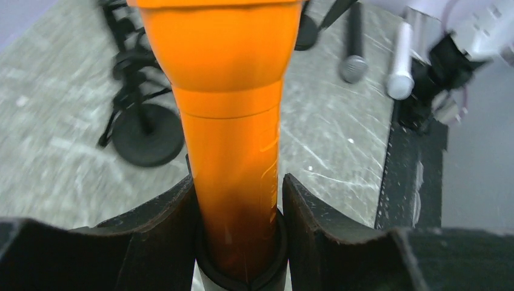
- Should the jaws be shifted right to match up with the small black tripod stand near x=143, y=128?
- No
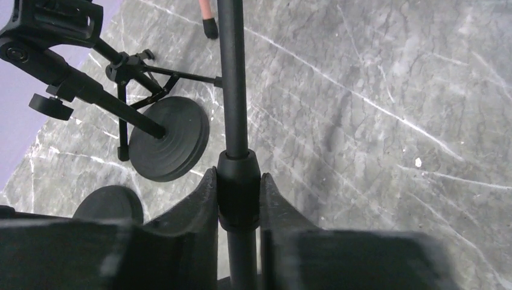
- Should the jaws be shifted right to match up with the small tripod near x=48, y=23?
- No
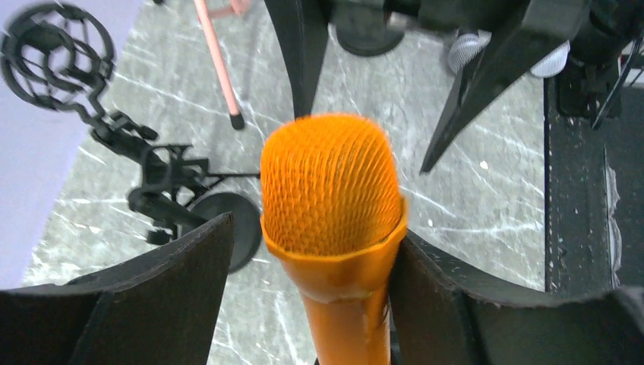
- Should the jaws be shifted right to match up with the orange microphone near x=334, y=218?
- Yes
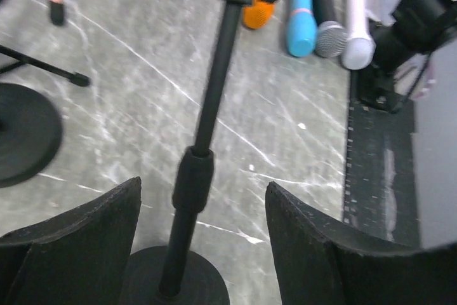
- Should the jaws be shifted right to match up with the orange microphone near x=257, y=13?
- Yes
